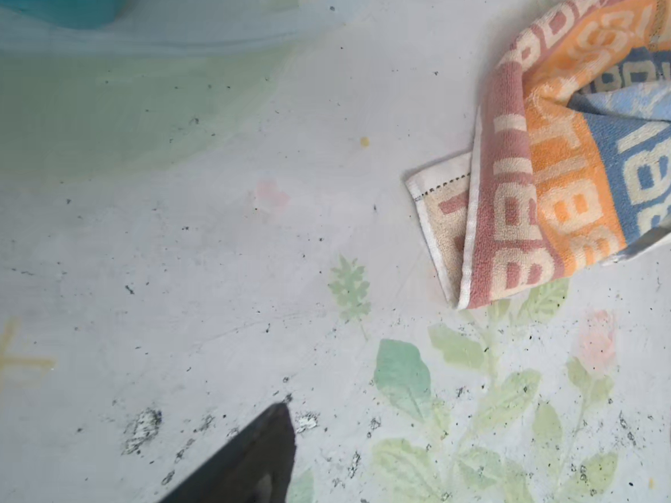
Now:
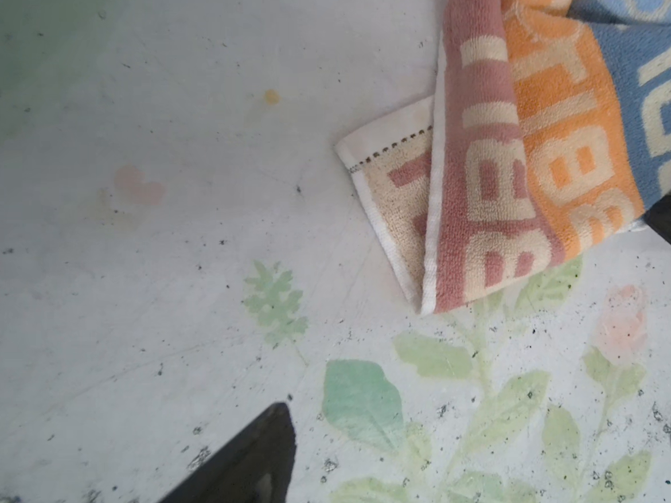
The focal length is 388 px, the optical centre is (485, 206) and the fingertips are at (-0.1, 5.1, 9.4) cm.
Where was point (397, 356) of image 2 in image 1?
[430, 342]
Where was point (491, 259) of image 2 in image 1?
[511, 267]
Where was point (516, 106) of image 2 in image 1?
[531, 162]
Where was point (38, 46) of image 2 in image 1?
[226, 94]
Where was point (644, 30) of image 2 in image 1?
[618, 122]
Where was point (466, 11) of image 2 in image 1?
[500, 96]
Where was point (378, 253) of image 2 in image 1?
[426, 261]
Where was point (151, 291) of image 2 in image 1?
[270, 268]
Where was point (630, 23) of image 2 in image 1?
[608, 115]
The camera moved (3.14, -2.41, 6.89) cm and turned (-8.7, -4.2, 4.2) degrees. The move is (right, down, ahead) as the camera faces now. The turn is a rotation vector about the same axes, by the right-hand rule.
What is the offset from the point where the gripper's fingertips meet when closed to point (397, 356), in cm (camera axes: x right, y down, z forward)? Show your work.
In image 1: (430, 342)
Lens distortion: small
Without the rotation = (430, 342) rotated by (8.7, 4.2, -4.2) degrees = (468, 281)
Disparity in y = 281 - 356 = -75 px
Pixels from centre = 281 - 206 = 75 px
Depth = (focal length * move down - pixels from centre * move ahead) / disparity = (388 * (-2.41) - 75 * 6.89) / (-75) = (-935.08 - 516.75) / (-75) = -1451.83 / (-75) = 19.4 cm
Right of the camera ~ -4.4 cm
Down from the camera ~ 7.0 cm
From the fingertips = (right, down, depth) - fingertips = (-4.4, 7.0, 19.4) - (-0.1, 5.1, 9.4) = (-4.3, 1.9, 10.0) cm
Between the fingers? no
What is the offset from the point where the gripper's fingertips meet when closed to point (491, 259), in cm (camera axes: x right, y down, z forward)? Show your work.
In image 1: (511, 267)
Lens distortion: small
Without the rotation = (511, 267) rotated by (8.7, 4.2, -4.2) degrees = (542, 205)
Disparity in y = 205 - 259 = -54 px
Pixels from centre = 205 - 206 = -1 px
Depth = (focal length * move down - pixels from centre * move ahead) / disparity = (388 * (-2.41) - (-1) * 6.89) / (-54) = (-935.08 - (-6.89)) / (-54) = -928.19 / (-54) = 17.2 cm
Right of the camera ~ 0.2 cm
Down from the camera ~ 2.2 cm
From the fingertips = (right, down, depth) - fingertips = (0.2, 2.2, 17.2) - (-0.1, 5.1, 9.4) = (0.3, -2.9, 7.8) cm
Between the fingers? no
